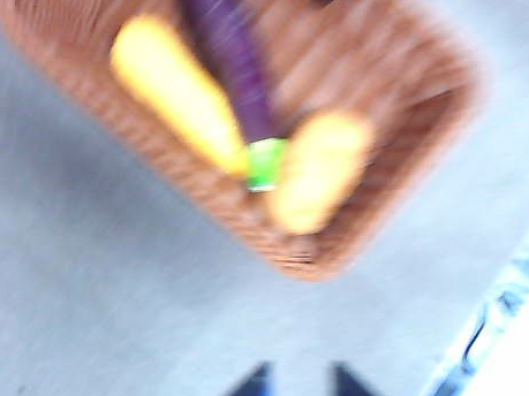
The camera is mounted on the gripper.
Turned upside down by a half turn, would the image show the basket at pixel (x=370, y=54) in its right half? -> no
Suppose the purple eggplant is pushed on its right side, camera view. Does it slide toward the tan potato? -> no
Sweeping a sheet leftward across the whole view, which ends up covered last: the purple eggplant or the tan potato? -> the purple eggplant
Suppose the planner flips the frame vertically. Which side, left or right, holds the yellow corn cob? -> left
